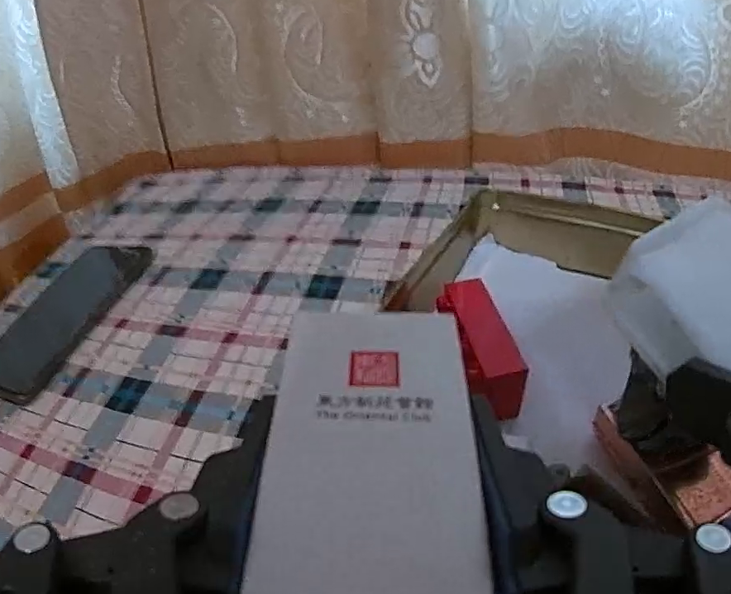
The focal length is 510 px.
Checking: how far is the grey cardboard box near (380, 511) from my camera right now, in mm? 81
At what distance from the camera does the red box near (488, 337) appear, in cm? 20.8
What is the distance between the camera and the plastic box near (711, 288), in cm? 10.7
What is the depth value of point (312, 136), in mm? 459
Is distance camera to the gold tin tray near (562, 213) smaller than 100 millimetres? No
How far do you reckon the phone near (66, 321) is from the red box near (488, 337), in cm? 26.3
